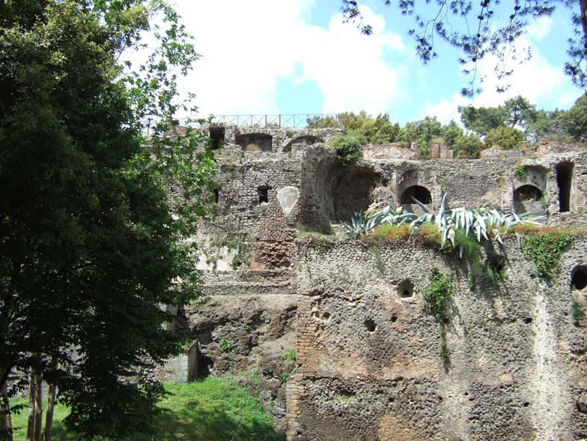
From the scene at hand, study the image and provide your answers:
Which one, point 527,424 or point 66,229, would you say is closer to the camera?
point 66,229

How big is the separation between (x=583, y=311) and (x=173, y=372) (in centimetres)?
951

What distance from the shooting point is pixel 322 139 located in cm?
3179

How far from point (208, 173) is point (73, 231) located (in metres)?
7.40

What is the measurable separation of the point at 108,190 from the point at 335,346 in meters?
6.01

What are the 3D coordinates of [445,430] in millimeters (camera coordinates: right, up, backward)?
(2830, -3888, -12025)

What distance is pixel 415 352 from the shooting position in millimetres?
12484

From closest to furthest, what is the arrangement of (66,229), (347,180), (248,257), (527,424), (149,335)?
(66,229)
(149,335)
(527,424)
(248,257)
(347,180)

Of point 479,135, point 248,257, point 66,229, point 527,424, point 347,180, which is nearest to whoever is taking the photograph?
point 66,229

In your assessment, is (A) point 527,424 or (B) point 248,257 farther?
(B) point 248,257

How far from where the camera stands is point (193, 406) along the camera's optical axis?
48.2 feet

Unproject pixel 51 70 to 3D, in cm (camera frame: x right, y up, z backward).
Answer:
(-304, 188, -829)

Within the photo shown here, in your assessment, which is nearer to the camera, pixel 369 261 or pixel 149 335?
pixel 149 335

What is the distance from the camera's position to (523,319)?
482 inches

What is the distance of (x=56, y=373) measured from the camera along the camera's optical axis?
367 inches

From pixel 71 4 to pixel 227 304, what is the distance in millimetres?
10583

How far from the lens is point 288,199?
22.9 m

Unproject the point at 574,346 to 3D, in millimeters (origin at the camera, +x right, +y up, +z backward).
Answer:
(5179, -2325, -11987)

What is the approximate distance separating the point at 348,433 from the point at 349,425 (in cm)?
15

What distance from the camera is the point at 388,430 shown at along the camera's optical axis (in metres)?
12.3

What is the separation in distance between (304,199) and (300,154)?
1.83 m

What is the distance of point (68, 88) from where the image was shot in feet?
27.8

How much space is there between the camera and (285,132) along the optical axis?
32.9 m
